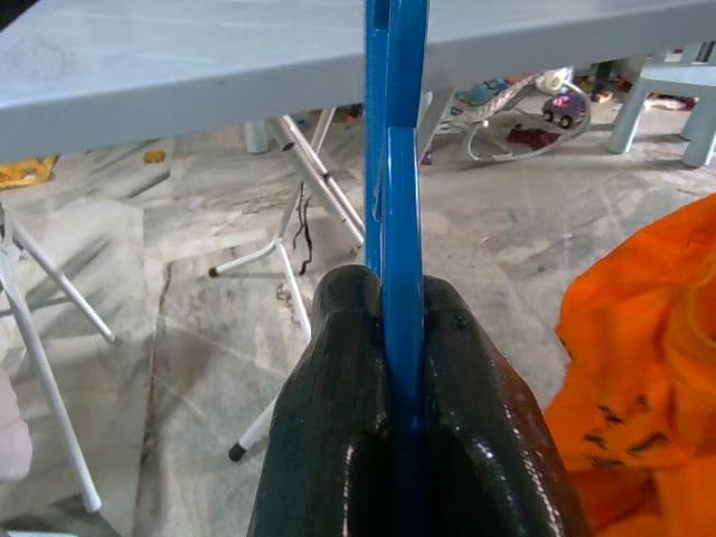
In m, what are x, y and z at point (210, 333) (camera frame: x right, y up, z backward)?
(-0.373, -0.161, -1.105)

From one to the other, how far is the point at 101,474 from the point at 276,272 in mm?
614

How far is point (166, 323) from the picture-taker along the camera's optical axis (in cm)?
113.2

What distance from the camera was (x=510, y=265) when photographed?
49.88 inches

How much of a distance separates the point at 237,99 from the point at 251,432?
69.4 centimetres

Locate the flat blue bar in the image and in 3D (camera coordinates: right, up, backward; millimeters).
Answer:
(394, 168), at (5, 18, -81)

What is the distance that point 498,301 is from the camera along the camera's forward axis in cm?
117.0

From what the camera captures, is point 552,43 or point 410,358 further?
point 552,43

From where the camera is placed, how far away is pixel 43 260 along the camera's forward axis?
2.811 ft

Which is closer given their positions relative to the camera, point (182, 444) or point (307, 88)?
point (307, 88)

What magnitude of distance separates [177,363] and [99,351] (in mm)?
201

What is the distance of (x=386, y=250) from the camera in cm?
7.4

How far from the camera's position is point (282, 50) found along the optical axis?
380mm

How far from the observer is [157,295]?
120.6 centimetres

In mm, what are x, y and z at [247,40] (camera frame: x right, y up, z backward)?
(-106, 206, -411)

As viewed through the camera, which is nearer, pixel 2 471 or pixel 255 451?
pixel 2 471

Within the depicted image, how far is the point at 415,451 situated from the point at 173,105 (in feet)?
1.179

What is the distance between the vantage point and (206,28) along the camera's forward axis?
17.83 inches
